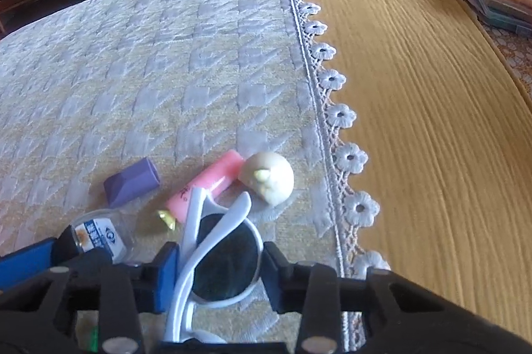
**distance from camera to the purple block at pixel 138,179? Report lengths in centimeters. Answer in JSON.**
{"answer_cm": 20.6}

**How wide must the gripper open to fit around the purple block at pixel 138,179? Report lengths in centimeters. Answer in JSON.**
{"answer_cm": 2.0}

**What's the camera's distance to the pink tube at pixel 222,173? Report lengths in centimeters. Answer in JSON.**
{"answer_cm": 19.5}

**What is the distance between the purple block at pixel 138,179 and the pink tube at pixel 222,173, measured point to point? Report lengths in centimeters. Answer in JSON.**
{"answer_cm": 5.3}

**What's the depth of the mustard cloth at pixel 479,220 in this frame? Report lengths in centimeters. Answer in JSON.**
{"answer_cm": 15.3}

